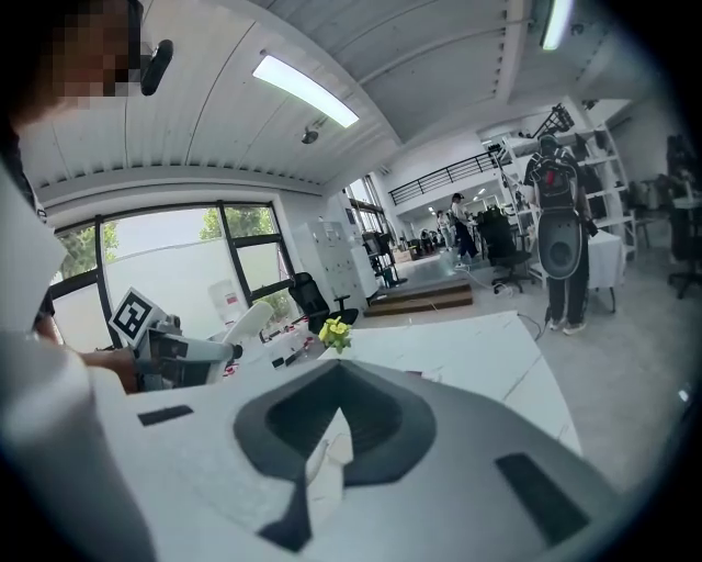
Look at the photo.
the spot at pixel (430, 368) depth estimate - 1.2 feet
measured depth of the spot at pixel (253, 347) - 5.2 feet
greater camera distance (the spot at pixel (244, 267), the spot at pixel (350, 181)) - the spot at pixel (350, 181)
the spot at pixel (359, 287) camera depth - 10.2 feet
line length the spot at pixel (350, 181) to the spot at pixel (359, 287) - 7.1 feet
